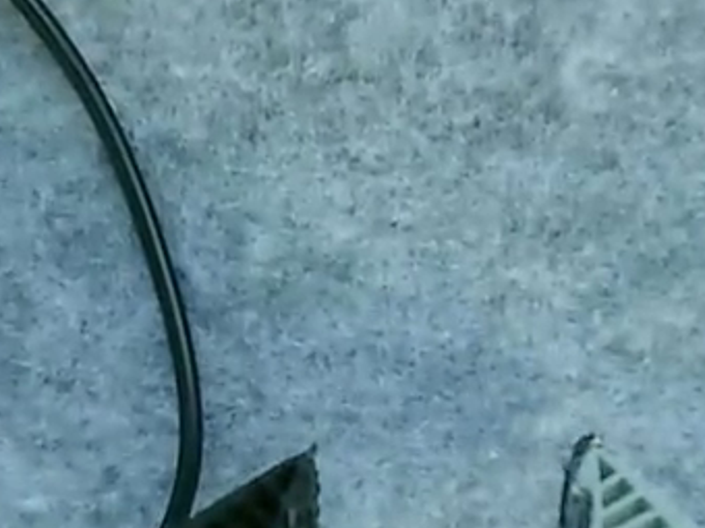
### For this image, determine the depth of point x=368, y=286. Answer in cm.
13.9

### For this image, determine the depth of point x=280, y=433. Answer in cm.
13.9

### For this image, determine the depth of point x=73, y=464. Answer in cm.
14.2

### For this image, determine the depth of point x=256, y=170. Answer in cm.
14.2

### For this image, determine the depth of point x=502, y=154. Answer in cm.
13.8

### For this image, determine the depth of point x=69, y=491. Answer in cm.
14.2

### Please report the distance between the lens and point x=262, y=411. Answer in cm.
14.0

